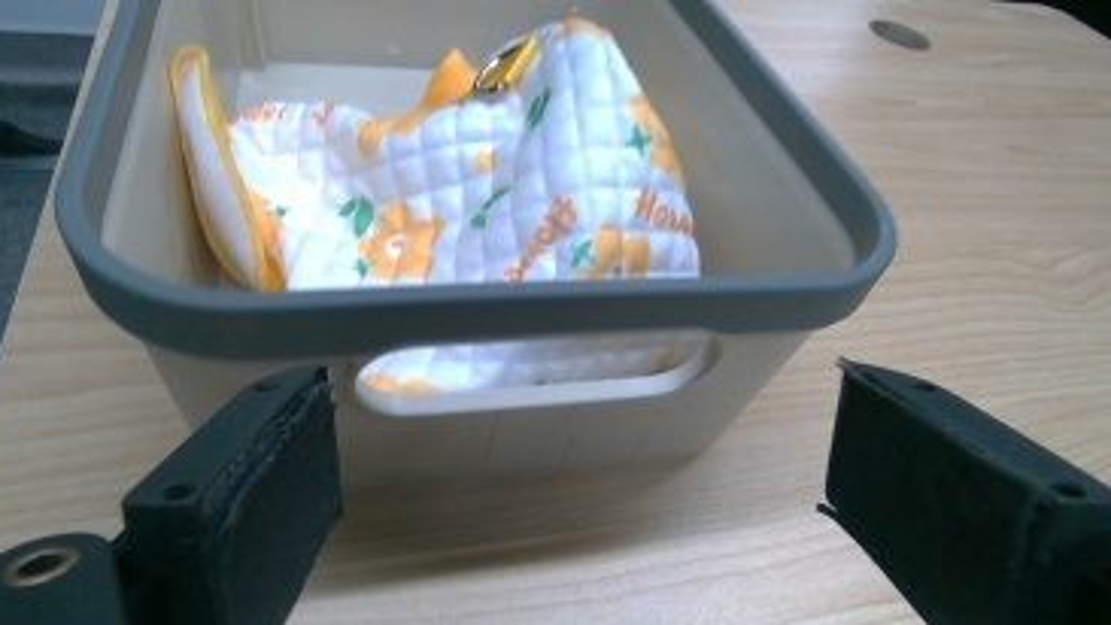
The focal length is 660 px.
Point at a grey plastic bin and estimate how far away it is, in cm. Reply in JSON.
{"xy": [796, 232], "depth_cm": 20.0}
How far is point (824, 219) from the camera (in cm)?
18.9
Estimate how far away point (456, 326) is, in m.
0.131
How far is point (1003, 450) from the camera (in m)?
0.071
